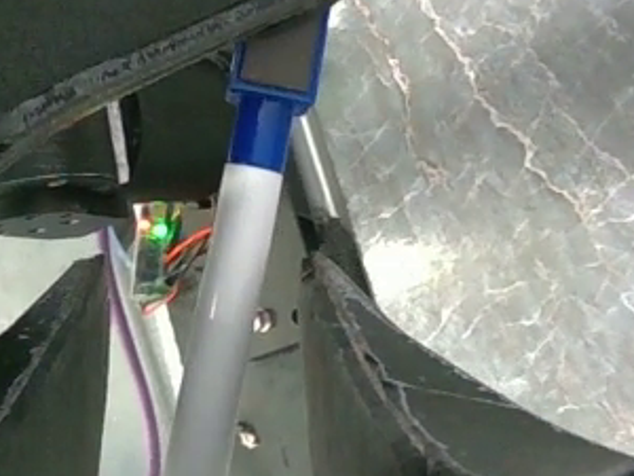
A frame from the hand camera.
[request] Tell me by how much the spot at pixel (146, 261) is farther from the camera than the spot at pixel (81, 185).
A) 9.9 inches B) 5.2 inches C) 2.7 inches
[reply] B) 5.2 inches
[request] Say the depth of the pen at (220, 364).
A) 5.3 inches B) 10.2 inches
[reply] A) 5.3 inches
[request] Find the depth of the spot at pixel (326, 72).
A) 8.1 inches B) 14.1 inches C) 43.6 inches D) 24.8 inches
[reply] B) 14.1 inches
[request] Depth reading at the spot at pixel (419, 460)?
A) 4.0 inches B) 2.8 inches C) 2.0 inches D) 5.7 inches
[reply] B) 2.8 inches
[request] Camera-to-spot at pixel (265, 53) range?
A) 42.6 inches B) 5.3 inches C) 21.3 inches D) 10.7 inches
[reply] B) 5.3 inches
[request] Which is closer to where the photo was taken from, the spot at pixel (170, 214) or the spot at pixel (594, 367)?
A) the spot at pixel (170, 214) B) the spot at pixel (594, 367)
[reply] B) the spot at pixel (594, 367)
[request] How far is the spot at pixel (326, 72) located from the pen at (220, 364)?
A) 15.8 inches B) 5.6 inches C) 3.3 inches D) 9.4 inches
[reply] D) 9.4 inches
